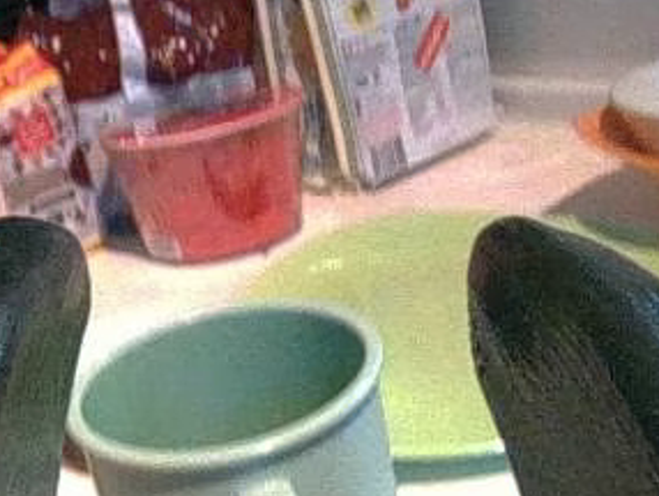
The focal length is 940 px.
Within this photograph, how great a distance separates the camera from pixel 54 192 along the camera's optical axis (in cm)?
61.1

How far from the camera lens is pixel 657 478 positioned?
70mm

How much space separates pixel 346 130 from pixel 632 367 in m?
0.563

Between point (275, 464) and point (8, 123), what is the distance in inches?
16.79

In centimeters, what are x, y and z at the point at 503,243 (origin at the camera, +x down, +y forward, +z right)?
(-0.1, 10.1, 1.8)

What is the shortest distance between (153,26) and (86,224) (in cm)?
14.4

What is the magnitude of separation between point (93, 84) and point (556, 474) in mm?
581

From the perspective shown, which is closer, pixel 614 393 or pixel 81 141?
pixel 614 393

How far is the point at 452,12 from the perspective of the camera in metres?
0.660

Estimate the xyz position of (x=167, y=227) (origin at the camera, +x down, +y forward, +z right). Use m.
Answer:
(-0.013, 0.577, -0.101)

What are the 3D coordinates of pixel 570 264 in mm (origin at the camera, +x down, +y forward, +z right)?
(1, 90, 22)

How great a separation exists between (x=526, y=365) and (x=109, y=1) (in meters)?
0.583

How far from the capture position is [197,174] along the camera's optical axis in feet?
1.831

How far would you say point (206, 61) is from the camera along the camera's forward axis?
0.645 m

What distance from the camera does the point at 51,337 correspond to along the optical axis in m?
0.084

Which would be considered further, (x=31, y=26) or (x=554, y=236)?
(x=31, y=26)

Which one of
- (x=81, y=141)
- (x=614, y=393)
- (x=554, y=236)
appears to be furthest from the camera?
(x=81, y=141)

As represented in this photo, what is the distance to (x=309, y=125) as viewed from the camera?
658mm

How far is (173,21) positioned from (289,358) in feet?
1.367

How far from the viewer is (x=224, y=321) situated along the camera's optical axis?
0.955ft

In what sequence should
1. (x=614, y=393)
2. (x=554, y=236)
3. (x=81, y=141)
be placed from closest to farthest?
1. (x=614, y=393)
2. (x=554, y=236)
3. (x=81, y=141)

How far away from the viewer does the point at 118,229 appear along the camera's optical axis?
64.7 centimetres
